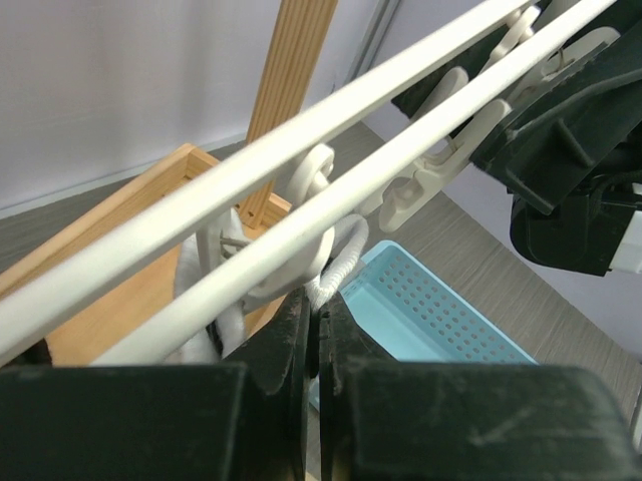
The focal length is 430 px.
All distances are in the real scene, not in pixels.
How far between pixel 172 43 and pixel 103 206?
0.702ft

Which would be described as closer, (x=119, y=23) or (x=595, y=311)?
(x=119, y=23)

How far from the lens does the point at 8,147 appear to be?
463mm

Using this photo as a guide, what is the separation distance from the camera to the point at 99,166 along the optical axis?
1.874 feet

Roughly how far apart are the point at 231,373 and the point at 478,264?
0.737 meters

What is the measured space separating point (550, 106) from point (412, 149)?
0.064 metres

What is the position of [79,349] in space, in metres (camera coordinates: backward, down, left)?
(-0.419, 0.107, 0.236)

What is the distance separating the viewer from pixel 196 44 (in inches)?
21.57

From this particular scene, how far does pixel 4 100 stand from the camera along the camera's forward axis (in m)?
0.427

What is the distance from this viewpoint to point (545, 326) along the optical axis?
679mm

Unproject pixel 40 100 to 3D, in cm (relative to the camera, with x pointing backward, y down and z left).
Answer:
(-45.3, -14.8, 29.6)

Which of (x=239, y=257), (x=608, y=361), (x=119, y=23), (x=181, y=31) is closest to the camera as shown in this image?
(x=239, y=257)

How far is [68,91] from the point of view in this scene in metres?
0.470

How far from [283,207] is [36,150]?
0.293 meters

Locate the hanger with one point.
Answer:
[196,200]

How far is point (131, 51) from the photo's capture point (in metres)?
0.489

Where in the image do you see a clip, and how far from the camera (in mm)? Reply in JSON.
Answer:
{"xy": [426, 170], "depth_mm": 128}

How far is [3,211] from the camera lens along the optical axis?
1.620ft

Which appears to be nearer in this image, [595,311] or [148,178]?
[148,178]
